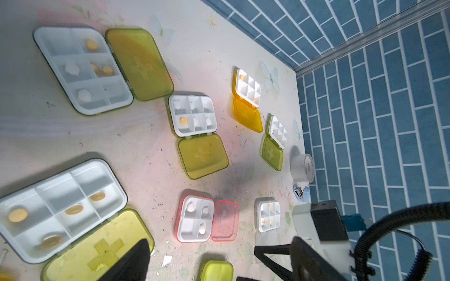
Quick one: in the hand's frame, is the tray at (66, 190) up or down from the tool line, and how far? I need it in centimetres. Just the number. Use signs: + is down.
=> 2.5
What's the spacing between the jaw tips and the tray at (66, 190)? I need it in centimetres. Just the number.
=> 18.2
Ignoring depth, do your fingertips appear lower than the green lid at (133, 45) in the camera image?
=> yes
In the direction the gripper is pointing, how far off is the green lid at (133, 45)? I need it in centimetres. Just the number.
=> 22.2
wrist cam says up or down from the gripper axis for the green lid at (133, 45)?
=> up
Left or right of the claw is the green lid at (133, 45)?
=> left
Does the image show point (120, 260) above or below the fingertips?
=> below
